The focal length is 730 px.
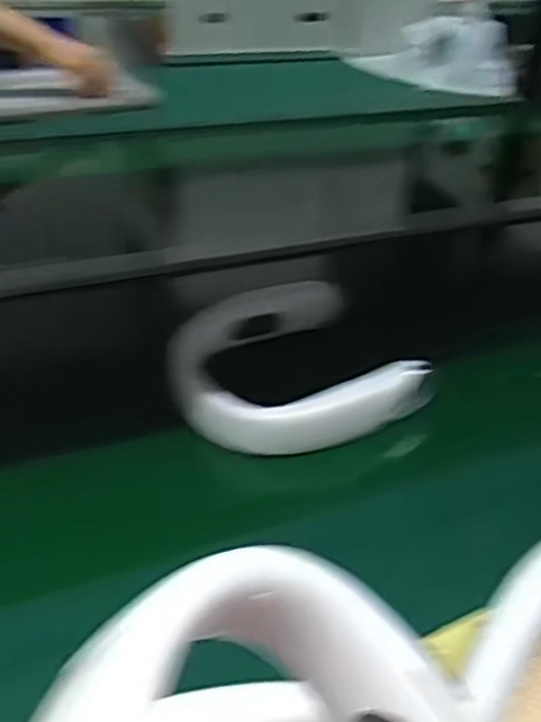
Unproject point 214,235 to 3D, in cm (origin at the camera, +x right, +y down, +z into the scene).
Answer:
(-14.1, -31.4, 185.4)

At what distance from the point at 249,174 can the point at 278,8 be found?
377mm

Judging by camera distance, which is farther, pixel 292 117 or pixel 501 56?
pixel 292 117

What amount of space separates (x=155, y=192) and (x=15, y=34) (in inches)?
26.55

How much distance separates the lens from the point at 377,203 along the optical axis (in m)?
1.87

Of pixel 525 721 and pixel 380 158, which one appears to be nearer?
pixel 525 721

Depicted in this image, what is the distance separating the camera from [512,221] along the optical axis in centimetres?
168.4

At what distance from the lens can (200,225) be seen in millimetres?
1860

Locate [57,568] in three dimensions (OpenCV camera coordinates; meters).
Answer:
(-0.154, 0.150, 0.531)

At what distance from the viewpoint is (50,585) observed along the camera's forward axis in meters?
0.53

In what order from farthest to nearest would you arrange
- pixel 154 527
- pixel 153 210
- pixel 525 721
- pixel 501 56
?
pixel 153 210, pixel 501 56, pixel 154 527, pixel 525 721

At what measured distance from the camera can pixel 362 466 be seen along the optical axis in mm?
917

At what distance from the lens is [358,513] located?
3.040 feet

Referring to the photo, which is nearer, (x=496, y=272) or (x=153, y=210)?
(x=496, y=272)

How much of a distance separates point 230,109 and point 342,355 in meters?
0.70

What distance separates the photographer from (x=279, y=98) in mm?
1750

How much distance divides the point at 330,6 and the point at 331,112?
0.23m

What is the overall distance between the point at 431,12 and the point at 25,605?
4.994 ft

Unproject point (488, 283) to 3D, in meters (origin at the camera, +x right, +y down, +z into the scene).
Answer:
(0.517, -0.183, 1.722)

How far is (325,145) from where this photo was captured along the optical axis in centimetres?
180.0

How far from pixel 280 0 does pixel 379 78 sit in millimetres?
283

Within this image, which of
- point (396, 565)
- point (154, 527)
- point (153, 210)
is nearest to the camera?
point (154, 527)

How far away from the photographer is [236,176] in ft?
6.03
